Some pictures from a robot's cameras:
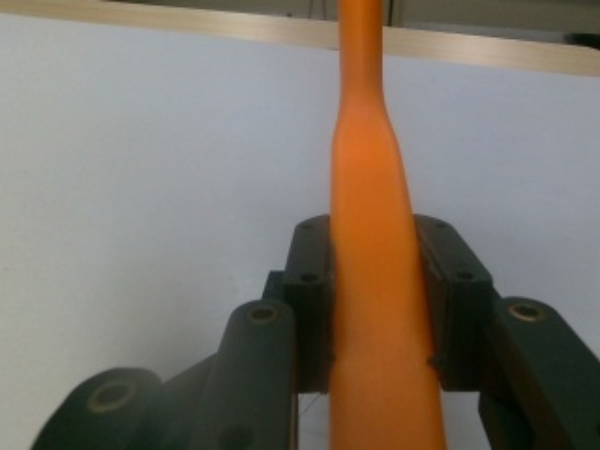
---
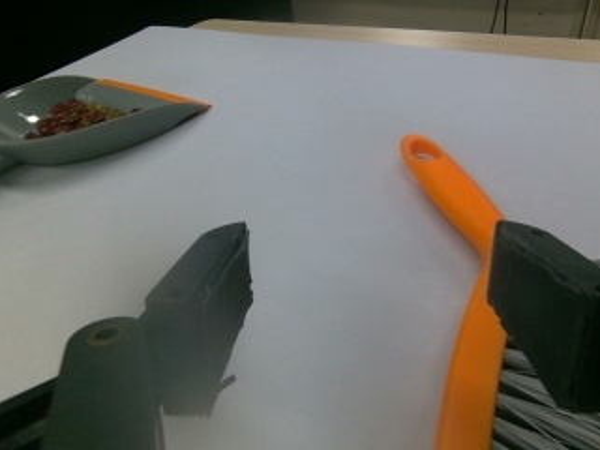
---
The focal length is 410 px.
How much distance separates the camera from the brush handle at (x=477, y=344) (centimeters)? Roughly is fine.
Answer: around 14 cm
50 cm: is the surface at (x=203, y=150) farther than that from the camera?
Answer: no
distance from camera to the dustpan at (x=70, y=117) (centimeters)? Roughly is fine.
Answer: around 39 cm
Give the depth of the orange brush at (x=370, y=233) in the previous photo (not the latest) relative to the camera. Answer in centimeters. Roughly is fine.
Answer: around 10 cm
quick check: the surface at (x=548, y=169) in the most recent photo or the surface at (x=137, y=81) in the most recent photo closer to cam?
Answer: the surface at (x=548, y=169) in the most recent photo
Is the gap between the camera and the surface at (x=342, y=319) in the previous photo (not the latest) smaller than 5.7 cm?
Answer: no
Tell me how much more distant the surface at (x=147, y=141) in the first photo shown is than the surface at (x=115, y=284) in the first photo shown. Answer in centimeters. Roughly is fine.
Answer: around 7 cm
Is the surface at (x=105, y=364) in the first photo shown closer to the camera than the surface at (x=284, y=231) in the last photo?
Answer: yes
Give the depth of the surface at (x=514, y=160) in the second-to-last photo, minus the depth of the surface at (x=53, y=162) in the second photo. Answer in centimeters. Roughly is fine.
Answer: -10 cm
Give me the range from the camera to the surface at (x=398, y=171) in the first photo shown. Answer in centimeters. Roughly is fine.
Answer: around 13 cm
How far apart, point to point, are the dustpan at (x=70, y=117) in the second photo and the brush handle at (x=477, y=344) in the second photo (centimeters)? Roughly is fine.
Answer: around 40 cm
